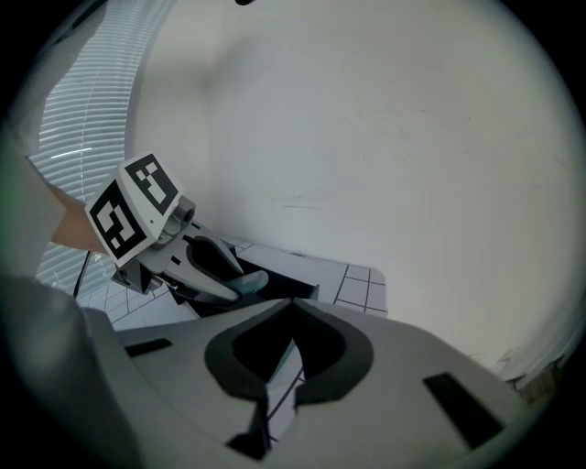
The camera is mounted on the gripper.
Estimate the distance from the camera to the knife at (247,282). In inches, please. approximately 6.6 in
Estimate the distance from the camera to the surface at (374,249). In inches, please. approximately 10.6 in
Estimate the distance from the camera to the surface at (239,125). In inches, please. approximately 13.4 in
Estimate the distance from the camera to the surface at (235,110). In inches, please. approximately 13.0 in
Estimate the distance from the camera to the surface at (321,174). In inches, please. approximately 11.0 in
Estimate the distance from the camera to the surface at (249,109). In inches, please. approximately 12.1 in
